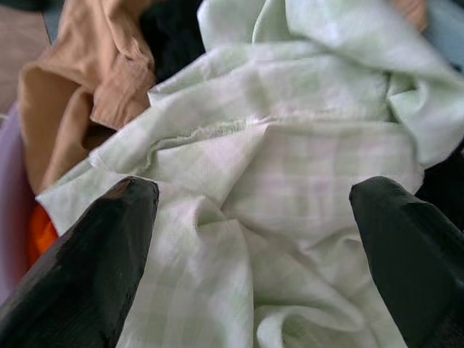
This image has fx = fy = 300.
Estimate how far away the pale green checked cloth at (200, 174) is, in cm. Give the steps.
Real size ~ 19.4 cm
Opposite edges: (67, 174), (421, 174)
Apparent size = 421 - 67 = 354 px
Depth = focal length * real size / apparent size = 300 * 19.4 / 354 = 16.4 cm
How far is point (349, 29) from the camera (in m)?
0.129
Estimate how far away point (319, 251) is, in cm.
15.4
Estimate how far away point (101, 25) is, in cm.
17.6
